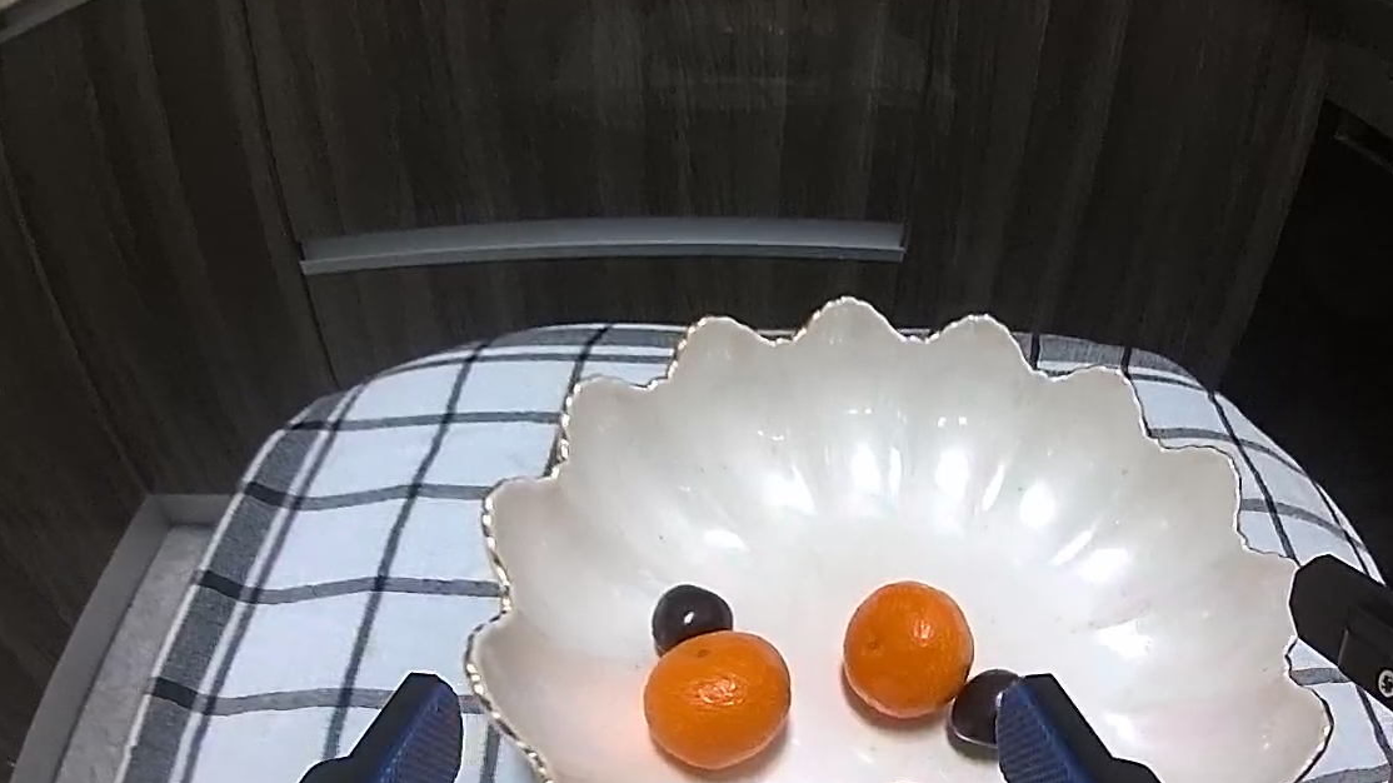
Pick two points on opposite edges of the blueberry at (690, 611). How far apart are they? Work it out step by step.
Actual size: about 2.6 cm
Endpoints: (651, 626), (723, 600)
Size in the image = sqrt((723 - 651)^2 + (626 - 600)^2) = 77 px
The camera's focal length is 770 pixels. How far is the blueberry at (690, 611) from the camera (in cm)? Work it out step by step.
Depth = focal length * actual size / size in the image = 770 * 2.6 / 77 = 26.0 cm
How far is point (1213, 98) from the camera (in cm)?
55.7
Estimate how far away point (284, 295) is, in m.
0.681
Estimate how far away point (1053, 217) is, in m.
0.657
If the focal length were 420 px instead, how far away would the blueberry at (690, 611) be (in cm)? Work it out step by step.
Depth = focal length * actual size / size in the image = 420 * 2.6 / 77 = 14.2 cm
